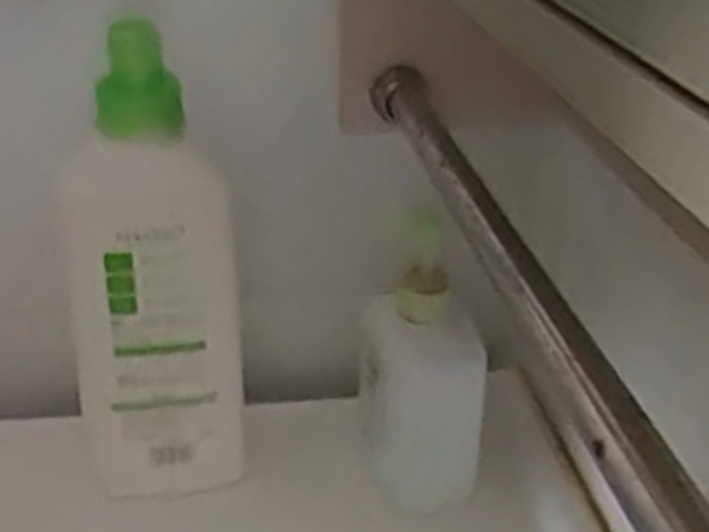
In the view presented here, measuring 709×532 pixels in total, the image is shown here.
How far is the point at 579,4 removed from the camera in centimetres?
19.4

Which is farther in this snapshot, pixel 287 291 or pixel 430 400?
pixel 287 291

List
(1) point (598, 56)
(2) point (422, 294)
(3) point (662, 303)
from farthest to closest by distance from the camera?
(2) point (422, 294)
(3) point (662, 303)
(1) point (598, 56)

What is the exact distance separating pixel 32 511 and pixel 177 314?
189mm

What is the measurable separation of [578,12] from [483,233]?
0.173m

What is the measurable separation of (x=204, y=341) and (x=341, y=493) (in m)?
0.135

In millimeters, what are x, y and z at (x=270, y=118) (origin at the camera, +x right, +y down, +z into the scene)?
(-53, -93, 619)

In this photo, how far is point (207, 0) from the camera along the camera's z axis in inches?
23.77

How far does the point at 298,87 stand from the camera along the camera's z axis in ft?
1.936

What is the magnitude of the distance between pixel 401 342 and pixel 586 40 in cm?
39.3

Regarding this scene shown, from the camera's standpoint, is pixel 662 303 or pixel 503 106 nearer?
pixel 662 303

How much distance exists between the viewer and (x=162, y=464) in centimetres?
58.5

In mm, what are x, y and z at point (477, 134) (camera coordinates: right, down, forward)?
(64, -68, 511)

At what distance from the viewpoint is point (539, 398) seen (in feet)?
2.091

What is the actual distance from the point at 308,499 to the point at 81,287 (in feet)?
0.627

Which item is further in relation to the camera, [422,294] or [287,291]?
[287,291]

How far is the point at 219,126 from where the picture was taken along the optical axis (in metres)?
0.649

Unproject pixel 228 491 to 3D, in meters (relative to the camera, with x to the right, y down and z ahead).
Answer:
(-0.078, 0.139, 0.604)

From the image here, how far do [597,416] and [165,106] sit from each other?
1.053ft

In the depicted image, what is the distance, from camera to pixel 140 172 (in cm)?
50.7

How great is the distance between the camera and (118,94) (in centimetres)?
50.4

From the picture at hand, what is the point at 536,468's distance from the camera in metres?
0.596

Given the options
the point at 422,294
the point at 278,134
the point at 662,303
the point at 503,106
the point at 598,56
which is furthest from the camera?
the point at 278,134
